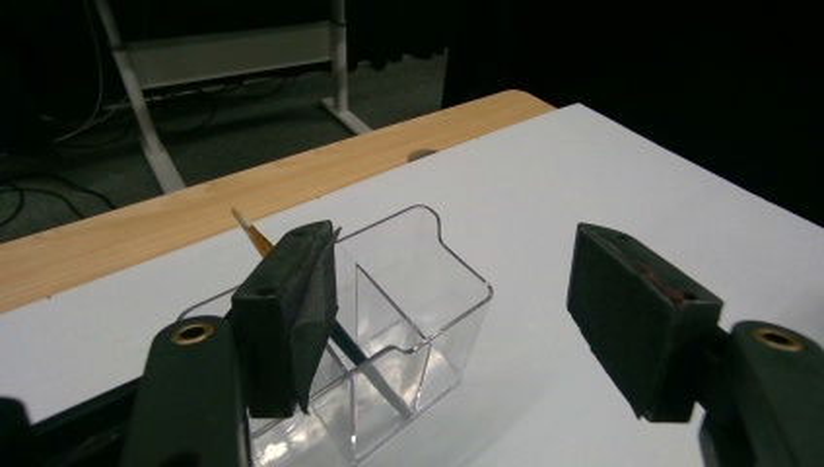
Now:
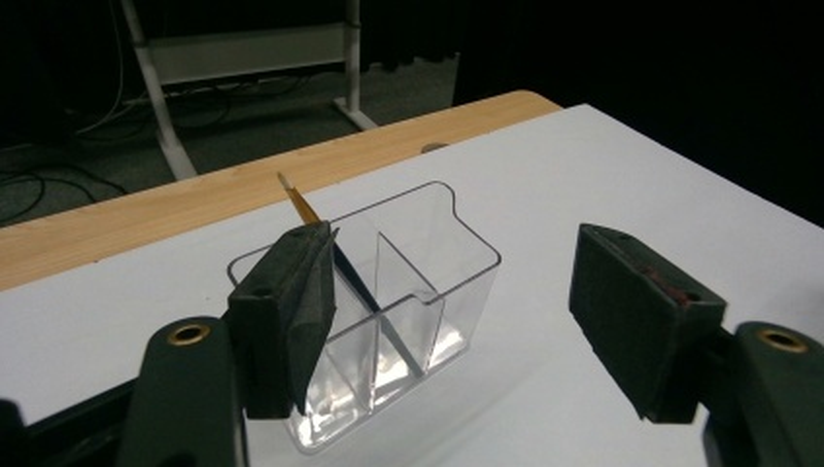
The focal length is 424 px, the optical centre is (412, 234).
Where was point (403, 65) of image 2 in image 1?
[391, 62]
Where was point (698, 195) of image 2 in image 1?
[698, 199]
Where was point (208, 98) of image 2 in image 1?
[193, 101]
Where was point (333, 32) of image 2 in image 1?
[318, 31]
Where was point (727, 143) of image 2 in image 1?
[724, 139]
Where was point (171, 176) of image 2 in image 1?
[156, 184]
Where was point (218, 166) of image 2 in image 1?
[204, 173]
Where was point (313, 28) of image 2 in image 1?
[298, 27]
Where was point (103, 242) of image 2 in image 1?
[64, 271]
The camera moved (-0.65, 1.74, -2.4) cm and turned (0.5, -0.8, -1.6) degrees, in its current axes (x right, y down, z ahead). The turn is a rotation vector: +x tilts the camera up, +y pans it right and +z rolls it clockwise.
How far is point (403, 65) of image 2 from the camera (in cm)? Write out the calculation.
Same point in image 1: (391, 62)
Lens distortion: small
Without the rotation = (391, 62) rotated by (-0.5, 0.8, 1.6) degrees = (402, 66)
Parallax in x = 402 - 403 = -1 px, too small to triangulate
Estimated depth ~ 244.7 cm
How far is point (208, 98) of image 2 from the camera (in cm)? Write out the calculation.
Same point in image 1: (193, 101)
Lens distortion: small
Without the rotation = (193, 101) rotated by (-0.5, 0.8, 1.6) degrees = (205, 100)
Parallax in x = 205 - 208 = -3 px, too small to triangulate
Estimated depth ~ 191.8 cm
